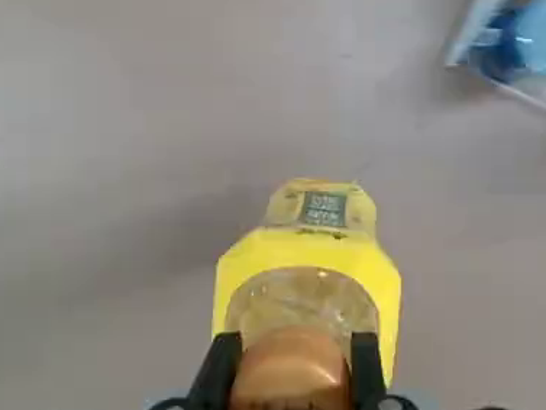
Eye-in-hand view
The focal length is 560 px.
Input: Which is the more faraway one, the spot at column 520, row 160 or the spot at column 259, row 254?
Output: the spot at column 520, row 160
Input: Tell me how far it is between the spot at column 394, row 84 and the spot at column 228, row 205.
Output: about 20.9 cm
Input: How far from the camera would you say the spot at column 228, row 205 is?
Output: about 58.5 cm
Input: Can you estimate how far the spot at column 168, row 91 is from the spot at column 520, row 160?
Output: about 36.6 cm
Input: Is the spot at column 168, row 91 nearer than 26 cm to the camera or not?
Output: no
